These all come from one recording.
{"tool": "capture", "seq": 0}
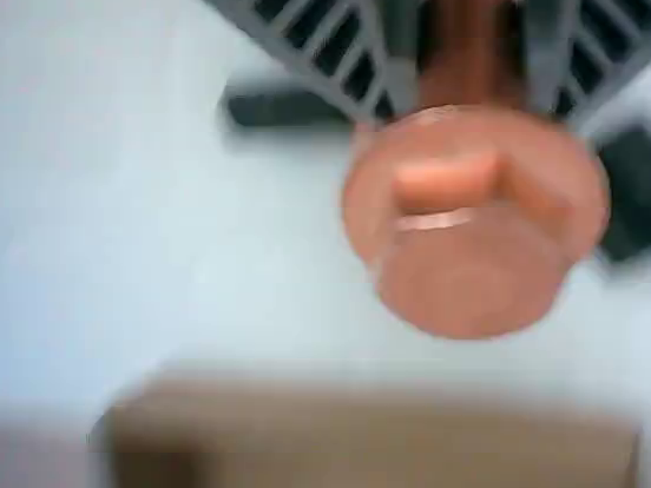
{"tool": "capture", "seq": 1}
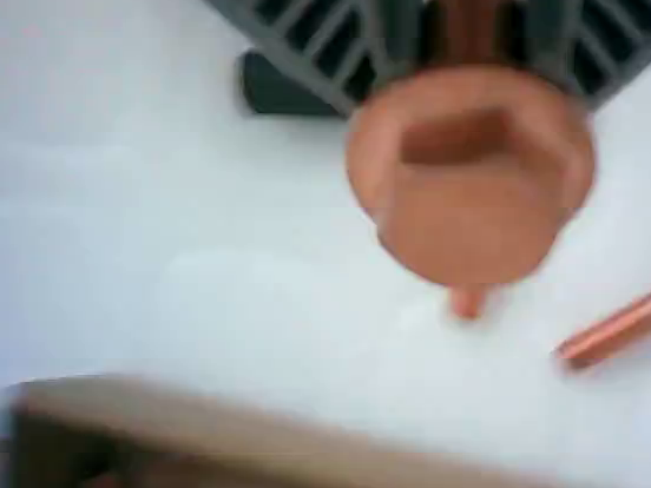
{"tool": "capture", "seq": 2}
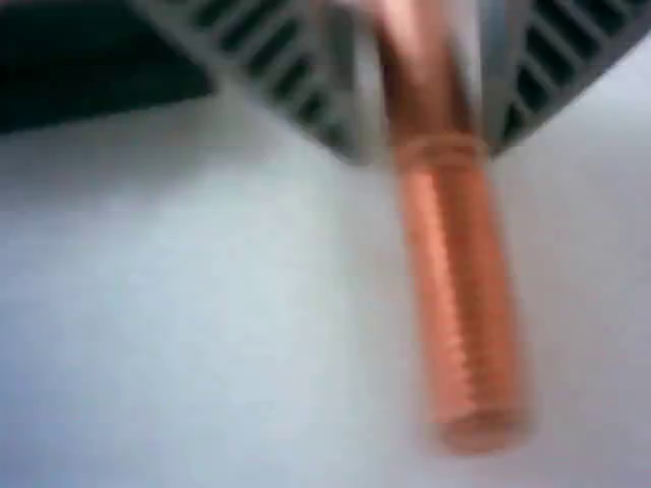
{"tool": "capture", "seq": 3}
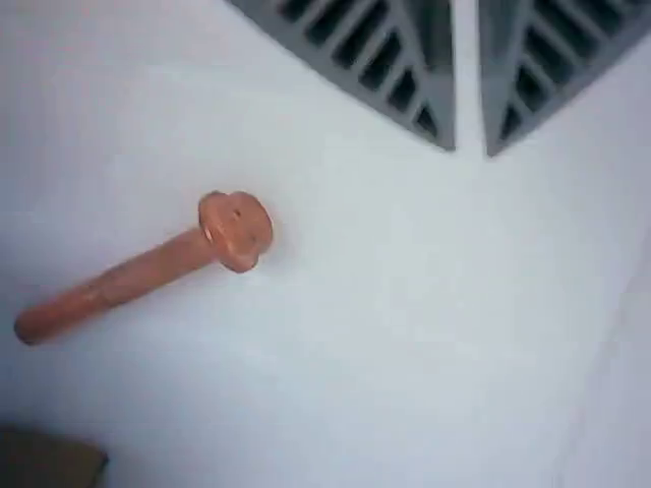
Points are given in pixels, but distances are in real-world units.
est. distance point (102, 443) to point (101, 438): 0.2 cm
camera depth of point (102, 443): 20.6 cm
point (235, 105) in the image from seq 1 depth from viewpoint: 29.9 cm
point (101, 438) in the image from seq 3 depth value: 20.7 cm
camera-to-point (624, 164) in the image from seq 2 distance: 12.0 cm
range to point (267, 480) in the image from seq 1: 27.3 cm
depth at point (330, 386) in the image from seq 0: 30.4 cm
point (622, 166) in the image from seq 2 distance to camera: 12.0 cm
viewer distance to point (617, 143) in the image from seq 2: 11.8 cm
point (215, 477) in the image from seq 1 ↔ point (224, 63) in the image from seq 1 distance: 22.1 cm
